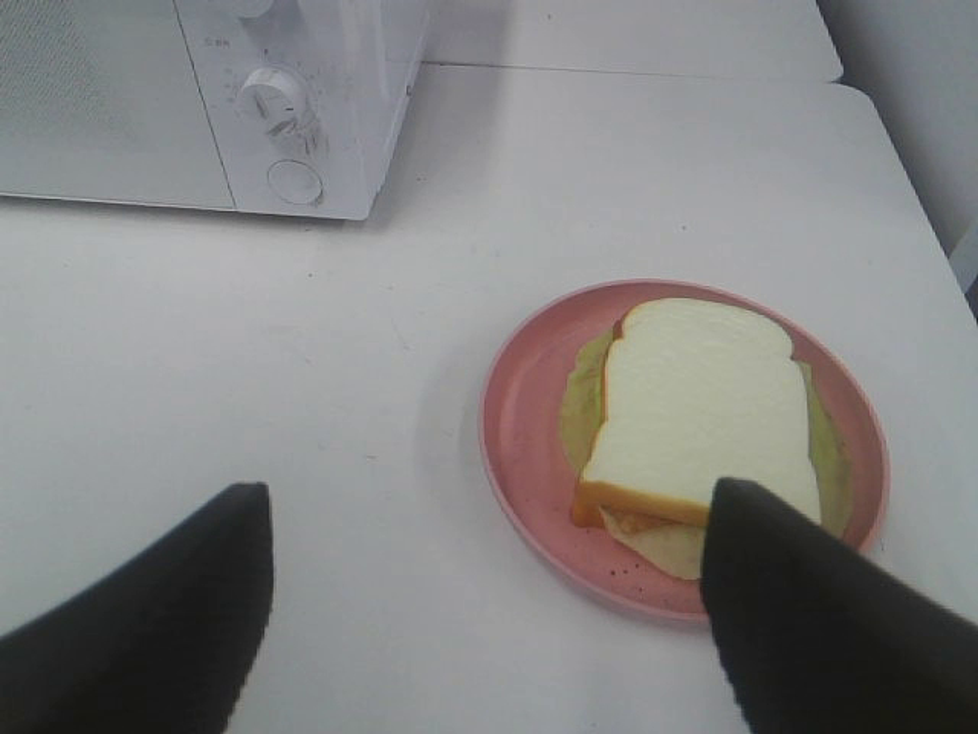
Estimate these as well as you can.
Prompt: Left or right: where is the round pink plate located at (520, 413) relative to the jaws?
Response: right

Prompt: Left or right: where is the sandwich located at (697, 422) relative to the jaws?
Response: right

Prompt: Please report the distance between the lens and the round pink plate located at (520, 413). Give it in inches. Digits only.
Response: 16.9

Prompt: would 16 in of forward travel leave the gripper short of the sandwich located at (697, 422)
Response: nope

